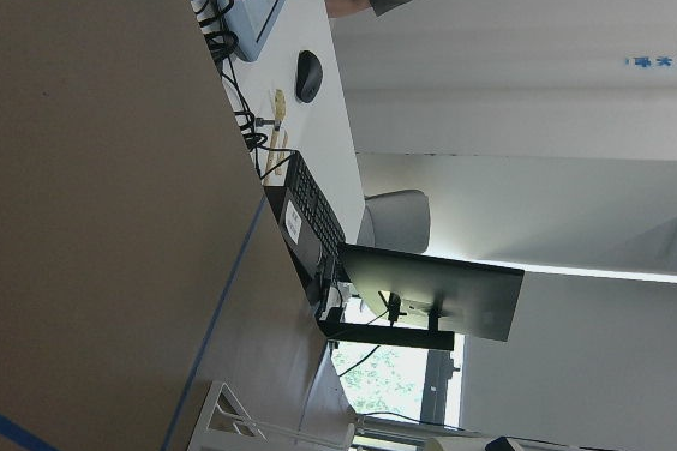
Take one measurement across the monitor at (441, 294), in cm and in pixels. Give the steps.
True size ≈ 31.6 cm
Edges: (351, 281), (516, 306)
Size in pixels = √((516 - 351)² + (306 - 281)²) = 167 px
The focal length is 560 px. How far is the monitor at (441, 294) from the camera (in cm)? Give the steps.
Distance = focal length · true size / size in pixels = 560 · 31.6 / 167 = 106.0 cm
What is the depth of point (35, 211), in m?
0.379
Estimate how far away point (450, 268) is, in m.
0.935
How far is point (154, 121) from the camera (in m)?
0.501
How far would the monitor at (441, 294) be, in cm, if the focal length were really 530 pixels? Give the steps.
Distance = focal length · true size / size in pixels = 530 · 31.6 / 167 = 100.3 cm
